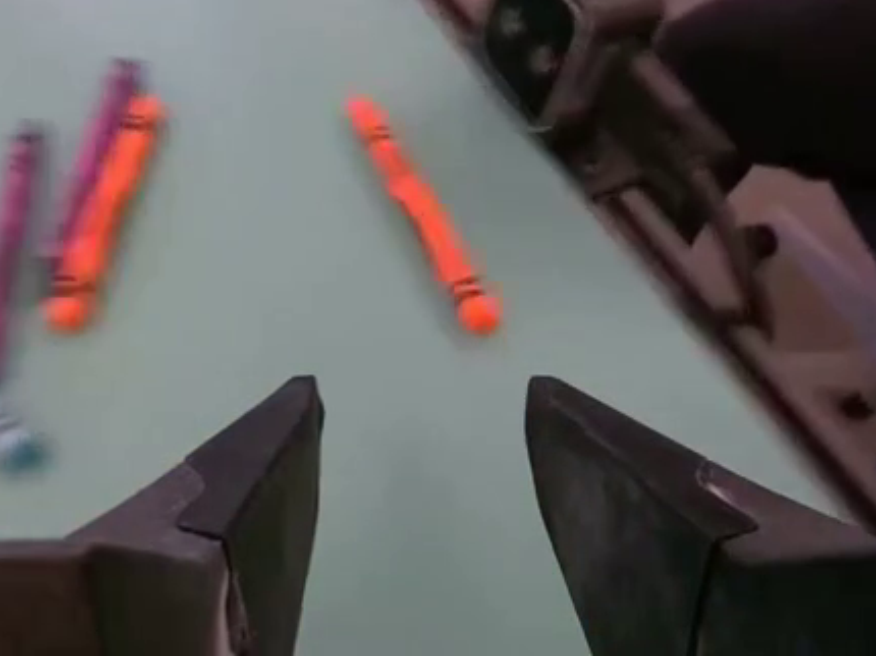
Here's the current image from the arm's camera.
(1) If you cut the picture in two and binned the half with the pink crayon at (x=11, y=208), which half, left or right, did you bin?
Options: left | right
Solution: left
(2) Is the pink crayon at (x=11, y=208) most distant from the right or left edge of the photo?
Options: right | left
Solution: right
